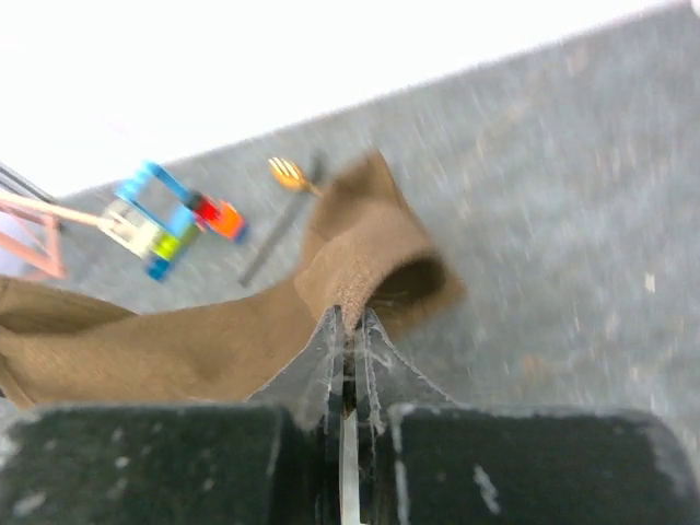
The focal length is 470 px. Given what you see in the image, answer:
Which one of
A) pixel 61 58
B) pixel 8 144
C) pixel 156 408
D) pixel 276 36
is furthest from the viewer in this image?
pixel 8 144

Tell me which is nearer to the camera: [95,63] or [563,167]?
[563,167]

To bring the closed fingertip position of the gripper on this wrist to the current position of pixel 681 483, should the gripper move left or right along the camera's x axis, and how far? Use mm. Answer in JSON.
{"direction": "right", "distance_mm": 22}

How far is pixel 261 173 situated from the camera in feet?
2.360

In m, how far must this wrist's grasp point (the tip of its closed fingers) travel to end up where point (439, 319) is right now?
0.336

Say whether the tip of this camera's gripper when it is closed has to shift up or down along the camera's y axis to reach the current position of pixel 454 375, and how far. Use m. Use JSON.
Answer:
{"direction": "down", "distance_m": 0.087}

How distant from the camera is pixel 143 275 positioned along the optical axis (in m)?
0.708

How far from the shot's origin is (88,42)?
695 millimetres

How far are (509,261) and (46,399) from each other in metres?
0.415

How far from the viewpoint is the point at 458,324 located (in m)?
0.460

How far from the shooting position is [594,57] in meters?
0.568

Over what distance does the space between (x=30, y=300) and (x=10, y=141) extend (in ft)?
2.221

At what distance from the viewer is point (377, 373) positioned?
0.299 feet

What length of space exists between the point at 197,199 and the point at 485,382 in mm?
420

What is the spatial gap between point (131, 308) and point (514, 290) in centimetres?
52.3

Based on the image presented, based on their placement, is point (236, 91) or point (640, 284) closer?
point (640, 284)

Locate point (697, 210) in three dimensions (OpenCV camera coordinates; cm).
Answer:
(31.6, -4.7, 42.2)

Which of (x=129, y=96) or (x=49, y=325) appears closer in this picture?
(x=49, y=325)

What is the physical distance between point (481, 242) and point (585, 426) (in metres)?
0.483

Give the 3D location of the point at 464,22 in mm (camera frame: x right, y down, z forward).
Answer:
(154, -323, 631)

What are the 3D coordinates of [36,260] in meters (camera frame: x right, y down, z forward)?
(-0.470, -0.002, 0.711)

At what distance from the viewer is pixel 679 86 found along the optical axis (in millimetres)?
498

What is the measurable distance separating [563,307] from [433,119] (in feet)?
1.038

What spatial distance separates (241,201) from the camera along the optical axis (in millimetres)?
703

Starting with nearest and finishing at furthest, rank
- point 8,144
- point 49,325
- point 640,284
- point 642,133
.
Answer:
point 49,325 < point 640,284 < point 642,133 < point 8,144

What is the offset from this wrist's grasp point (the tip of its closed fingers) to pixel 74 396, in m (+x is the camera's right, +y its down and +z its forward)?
(-0.202, 0.081, 0.198)

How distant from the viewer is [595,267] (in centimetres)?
43.4
